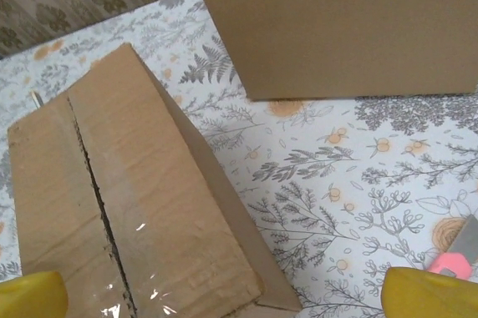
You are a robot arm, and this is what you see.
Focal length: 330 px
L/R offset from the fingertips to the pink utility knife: 18.6 cm right.
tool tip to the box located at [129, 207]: 12.7 cm.
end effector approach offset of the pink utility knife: 12.8 cm.
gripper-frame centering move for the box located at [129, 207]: 5.7 cm left, then 4.0 cm down.
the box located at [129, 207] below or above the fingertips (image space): Above.
